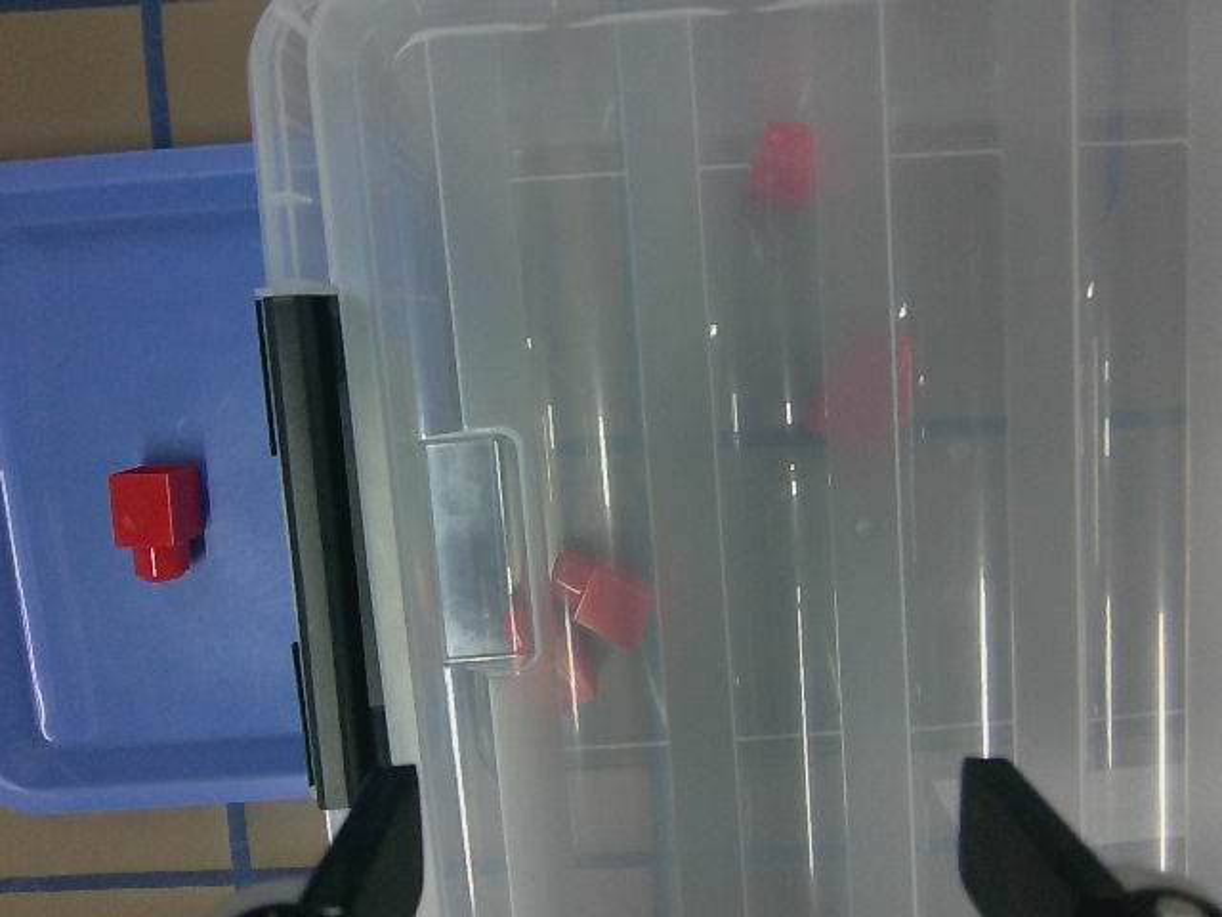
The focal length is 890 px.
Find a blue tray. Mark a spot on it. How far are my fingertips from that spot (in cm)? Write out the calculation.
Where the fingertips would meet: pixel (684, 779), depth ≈ 16.0 cm
Blue tray: pixel (149, 696), depth ≈ 48.3 cm
Forward = object depth - fingertip depth = 48.3 - 16.0 = 32.3 cm
Right of the fingertips ≈ -26.7 cm
Down from the fingertips ≈ 7.1 cm
Straight-line distance = √(forward² + right² + down²) = √(32.3² + (-26.7)² + 7.1²) = 42.5 cm
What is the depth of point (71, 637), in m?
0.479
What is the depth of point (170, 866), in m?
0.499
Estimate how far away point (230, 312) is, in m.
0.457
